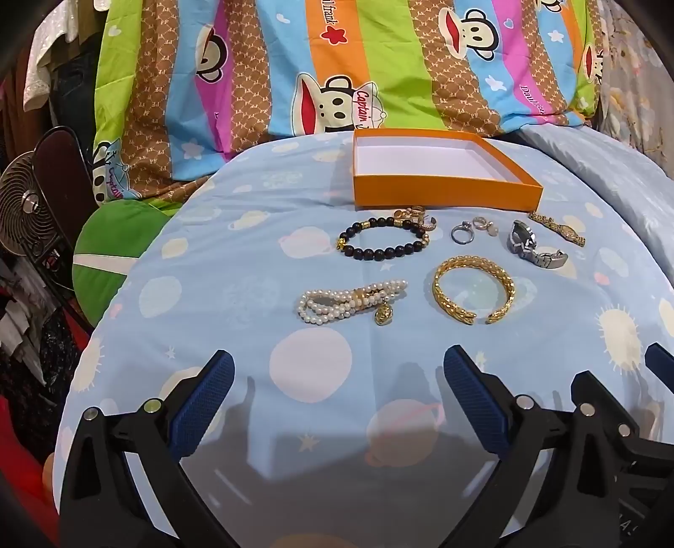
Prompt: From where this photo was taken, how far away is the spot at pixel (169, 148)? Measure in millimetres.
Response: 466 mm.

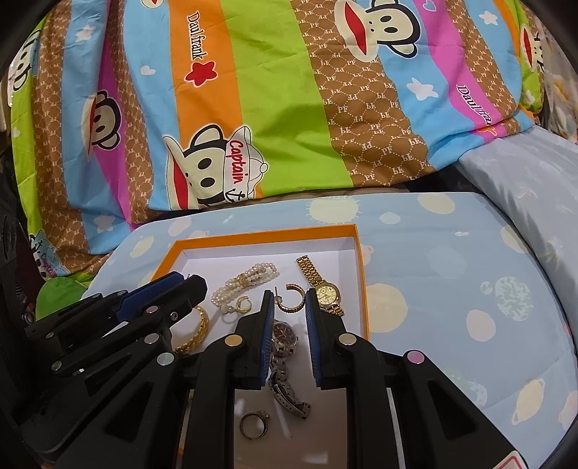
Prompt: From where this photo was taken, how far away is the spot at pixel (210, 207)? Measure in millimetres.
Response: 406 mm.

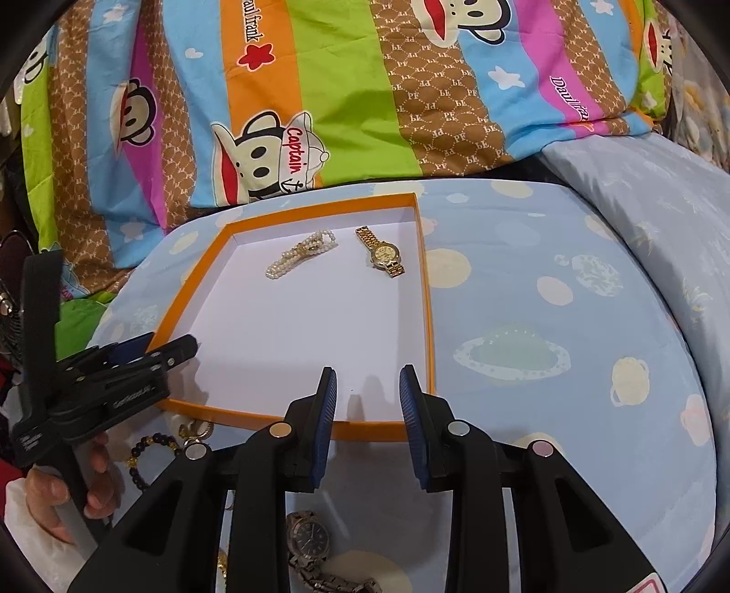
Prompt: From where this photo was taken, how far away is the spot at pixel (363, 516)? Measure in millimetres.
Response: 110 mm.

